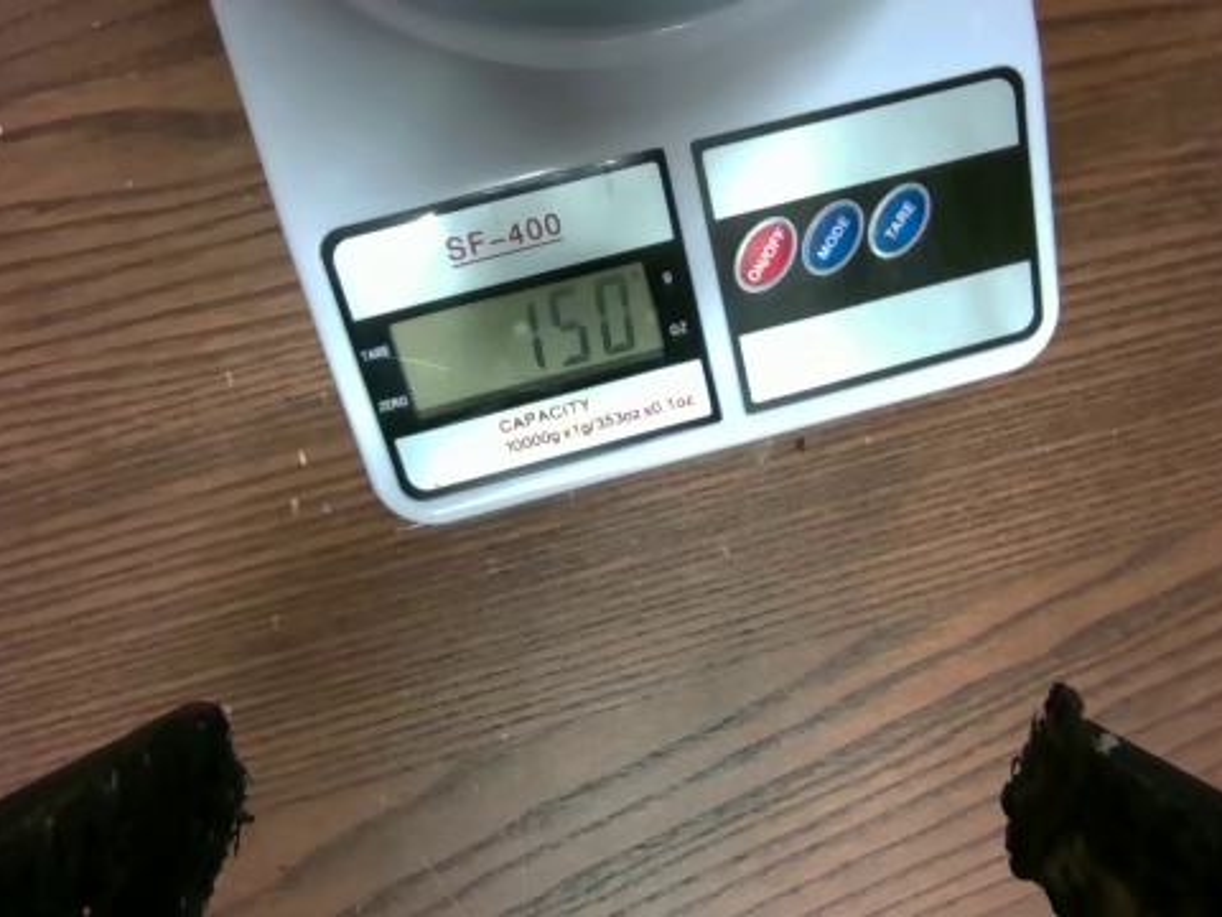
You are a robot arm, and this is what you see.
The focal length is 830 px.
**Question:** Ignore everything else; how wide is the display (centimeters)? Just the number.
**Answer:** 1.9

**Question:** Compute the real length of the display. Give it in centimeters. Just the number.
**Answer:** 5.1

